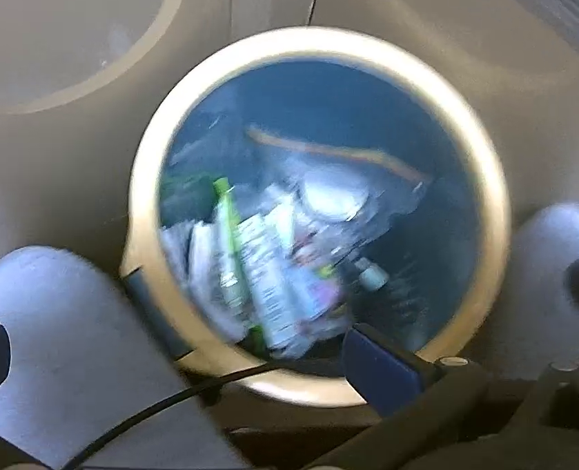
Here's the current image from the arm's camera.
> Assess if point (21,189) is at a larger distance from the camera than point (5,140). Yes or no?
yes
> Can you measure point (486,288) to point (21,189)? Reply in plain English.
roughly 328 mm
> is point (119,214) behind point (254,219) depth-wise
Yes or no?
no
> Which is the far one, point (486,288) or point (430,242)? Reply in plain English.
Point (430,242) is the more distant one.
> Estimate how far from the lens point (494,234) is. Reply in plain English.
It's about 367 mm away.
